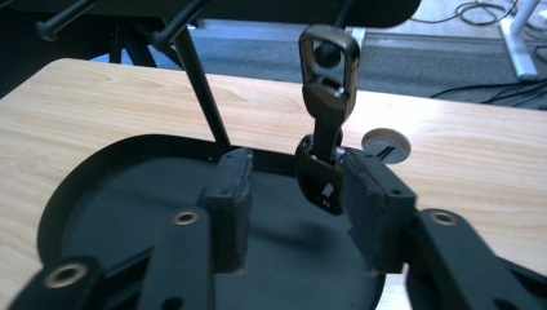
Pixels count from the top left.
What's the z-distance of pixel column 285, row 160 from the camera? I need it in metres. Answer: 0.267
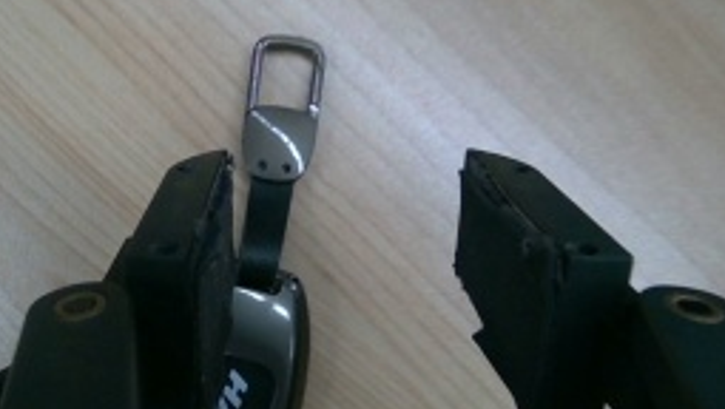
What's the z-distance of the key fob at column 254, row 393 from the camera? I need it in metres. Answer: 0.164
